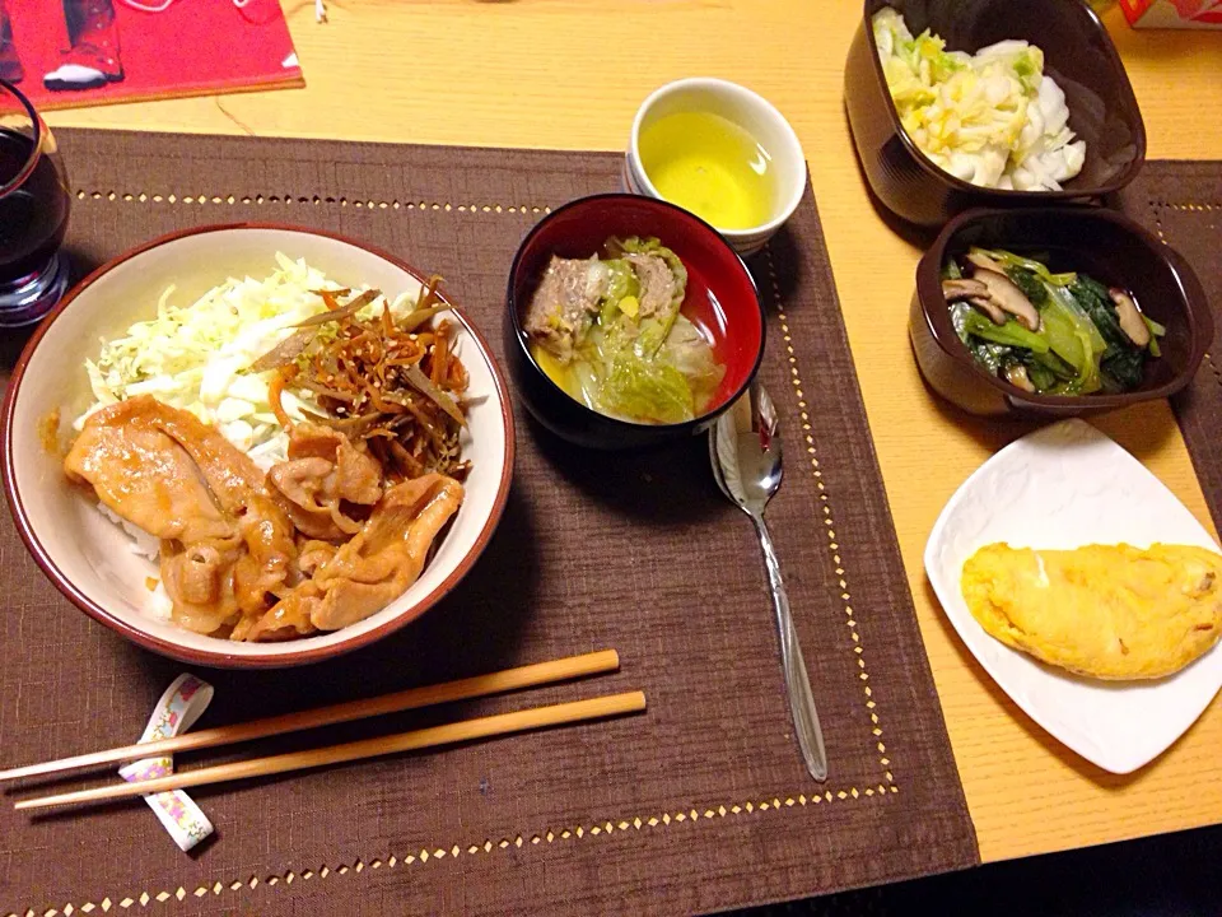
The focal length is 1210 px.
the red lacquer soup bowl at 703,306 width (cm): 10
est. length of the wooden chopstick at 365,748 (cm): 21
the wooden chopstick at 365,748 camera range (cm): 40
